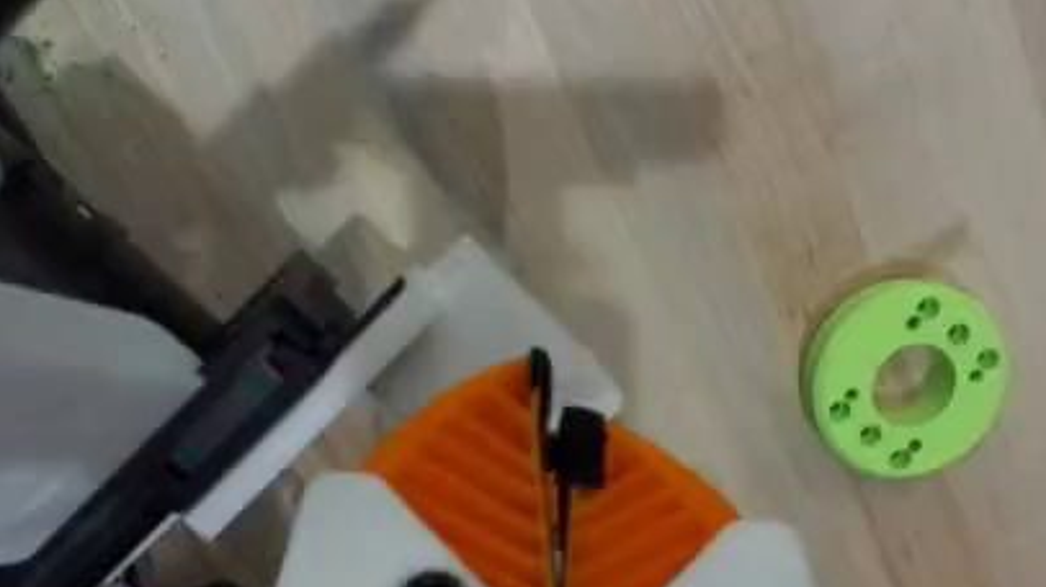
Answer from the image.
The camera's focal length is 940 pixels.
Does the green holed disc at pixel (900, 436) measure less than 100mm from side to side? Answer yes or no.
yes
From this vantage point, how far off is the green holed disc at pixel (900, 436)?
Maybe 41cm.
